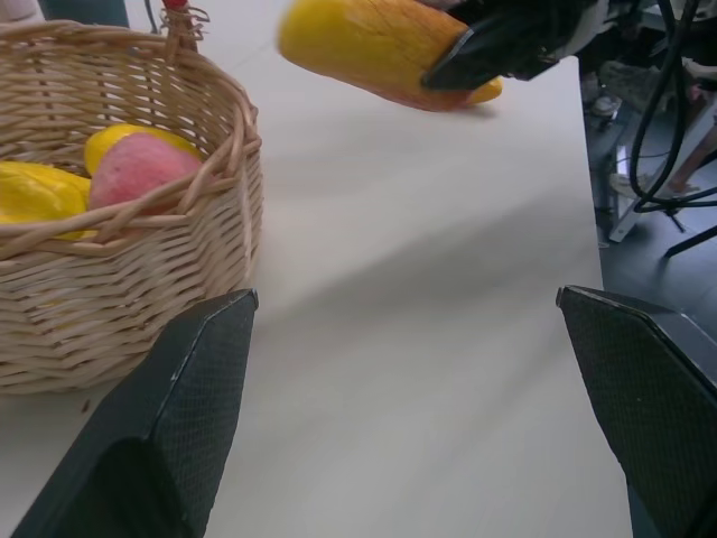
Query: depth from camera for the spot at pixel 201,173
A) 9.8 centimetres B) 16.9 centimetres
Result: B) 16.9 centimetres
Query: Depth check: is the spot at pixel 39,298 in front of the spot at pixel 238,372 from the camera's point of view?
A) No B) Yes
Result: A) No
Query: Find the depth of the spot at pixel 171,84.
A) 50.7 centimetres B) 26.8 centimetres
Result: B) 26.8 centimetres
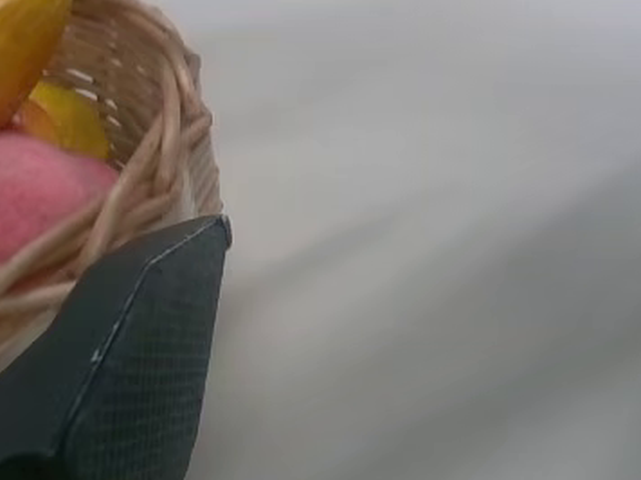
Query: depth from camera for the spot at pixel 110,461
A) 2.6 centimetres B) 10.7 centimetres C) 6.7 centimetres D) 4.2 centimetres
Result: C) 6.7 centimetres
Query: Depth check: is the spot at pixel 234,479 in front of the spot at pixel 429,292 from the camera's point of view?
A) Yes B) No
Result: A) Yes
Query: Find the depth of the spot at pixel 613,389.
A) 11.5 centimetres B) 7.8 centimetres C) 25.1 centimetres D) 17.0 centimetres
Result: C) 25.1 centimetres
